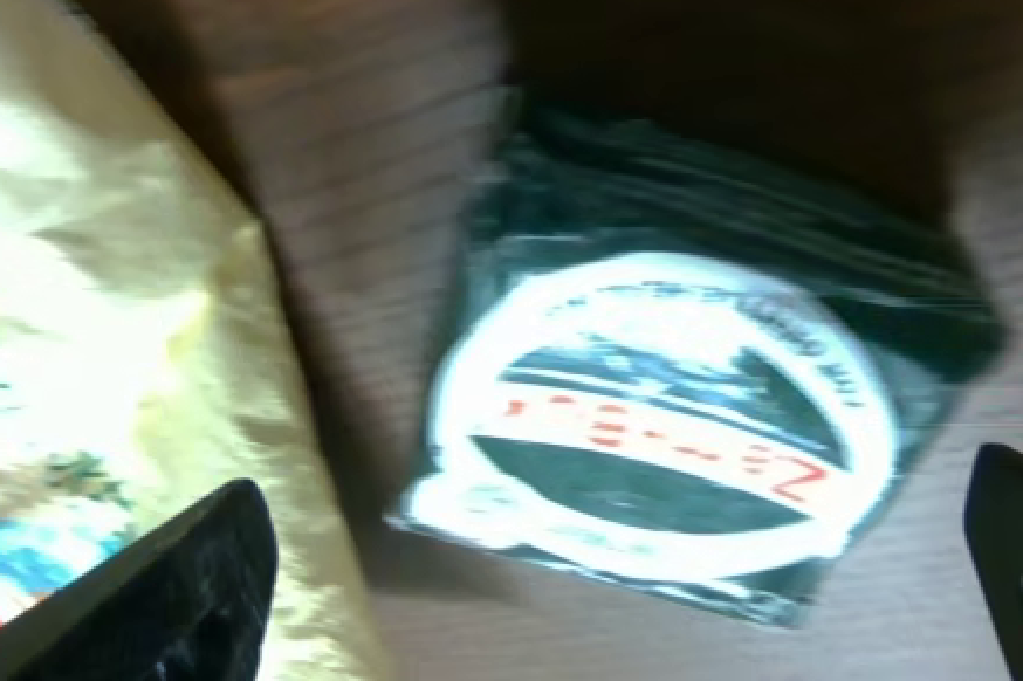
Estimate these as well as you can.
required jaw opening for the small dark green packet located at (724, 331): 5.8 centimetres
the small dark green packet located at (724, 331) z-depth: 8.5 centimetres
